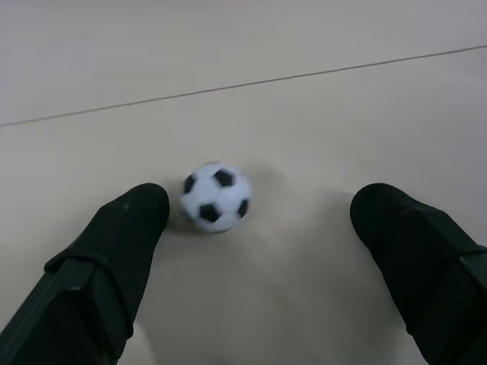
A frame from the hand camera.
> What does the soccer ball at (215, 201) measure across?
0.021 meters
> Tell me the distance between the camera and the soccer ball at (215, 201).
(A) 0.055 meters (B) 0.089 meters
B
